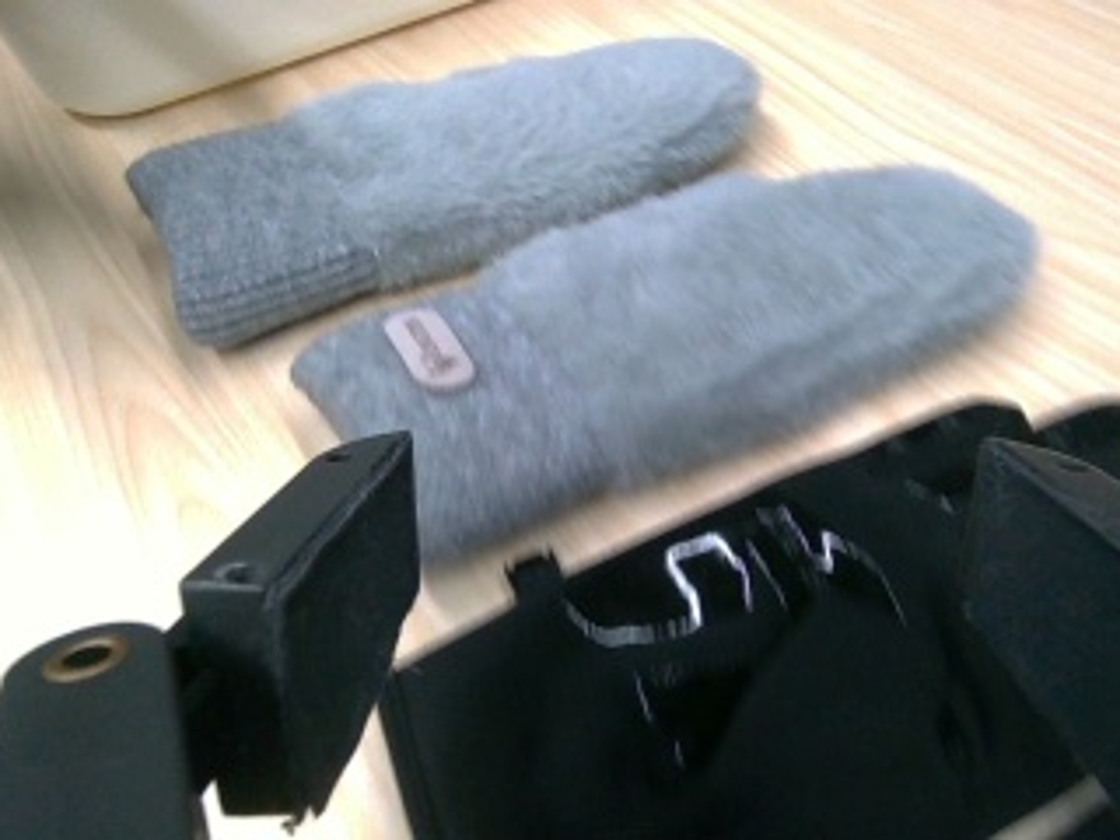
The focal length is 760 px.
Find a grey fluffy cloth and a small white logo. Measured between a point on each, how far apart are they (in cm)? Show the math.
Grey fluffy cloth: at (341, 201), depth ≈ 24.7 cm
Small white logo: at (432, 355), depth ≈ 20.0 cm
Offset in the image plane ≈ 6.8 cm
Depth offset = 24.7 − 20.0 = 4.7 cm
Straight-line distance = √(offset in the image plane² + depth offset²) = √(6.8² + 4.7²) = 8.3 cm
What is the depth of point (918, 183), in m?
0.249
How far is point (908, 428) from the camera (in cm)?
21.9
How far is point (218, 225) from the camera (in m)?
0.232
